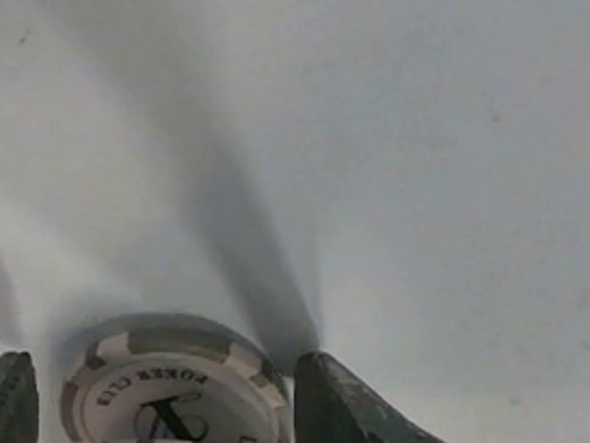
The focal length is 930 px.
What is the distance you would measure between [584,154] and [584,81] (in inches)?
0.43

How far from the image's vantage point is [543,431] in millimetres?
160

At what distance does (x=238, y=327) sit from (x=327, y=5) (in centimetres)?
5.5

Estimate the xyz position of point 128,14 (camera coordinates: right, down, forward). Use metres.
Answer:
(-0.021, -0.026, 0.115)

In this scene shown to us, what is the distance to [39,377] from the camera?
15.5 cm

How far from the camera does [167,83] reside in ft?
0.395

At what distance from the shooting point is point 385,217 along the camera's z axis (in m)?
0.133

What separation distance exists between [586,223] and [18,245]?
3.20 inches

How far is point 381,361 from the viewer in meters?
0.150

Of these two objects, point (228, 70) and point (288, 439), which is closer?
point (228, 70)

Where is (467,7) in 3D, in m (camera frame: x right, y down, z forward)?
(0.020, -0.025, 0.114)

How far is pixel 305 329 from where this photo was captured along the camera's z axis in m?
0.146

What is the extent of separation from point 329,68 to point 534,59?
25 mm

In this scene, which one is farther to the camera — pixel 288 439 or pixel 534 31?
pixel 288 439

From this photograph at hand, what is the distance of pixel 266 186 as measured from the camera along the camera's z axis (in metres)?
0.130

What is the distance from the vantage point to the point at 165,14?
11.5cm

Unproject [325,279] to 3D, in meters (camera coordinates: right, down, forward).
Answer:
(0.004, 0.009, 0.140)

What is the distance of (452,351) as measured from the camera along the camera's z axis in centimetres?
14.9

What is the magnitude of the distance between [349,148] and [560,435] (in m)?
0.068

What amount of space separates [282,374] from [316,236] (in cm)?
2.9
